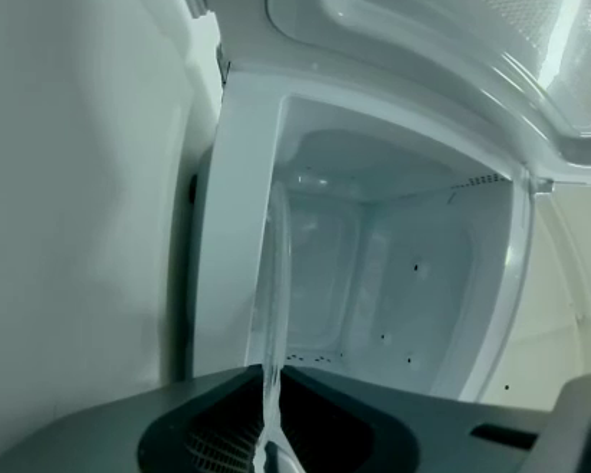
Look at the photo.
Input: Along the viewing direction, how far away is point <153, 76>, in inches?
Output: 2.4 inches
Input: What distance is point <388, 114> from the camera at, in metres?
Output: 0.102 metres
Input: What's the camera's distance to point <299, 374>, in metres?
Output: 0.085 metres
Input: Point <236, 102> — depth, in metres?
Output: 0.088 metres
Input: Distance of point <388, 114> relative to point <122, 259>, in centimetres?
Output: 13.6 centimetres
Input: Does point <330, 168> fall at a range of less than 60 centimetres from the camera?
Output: yes
